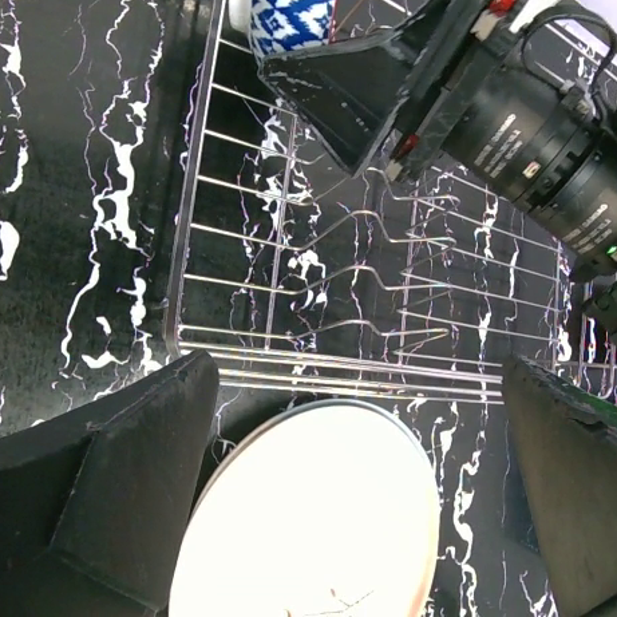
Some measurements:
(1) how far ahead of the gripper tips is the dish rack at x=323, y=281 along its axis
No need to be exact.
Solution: Estimated 18 centimeters.
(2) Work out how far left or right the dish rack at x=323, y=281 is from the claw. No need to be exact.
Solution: Something like 3 centimeters left.
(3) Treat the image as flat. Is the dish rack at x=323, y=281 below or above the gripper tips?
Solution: The dish rack at x=323, y=281 appears above the gripper tips in the image.
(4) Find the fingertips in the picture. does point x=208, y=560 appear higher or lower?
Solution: Point x=208, y=560 is lower in the picture.
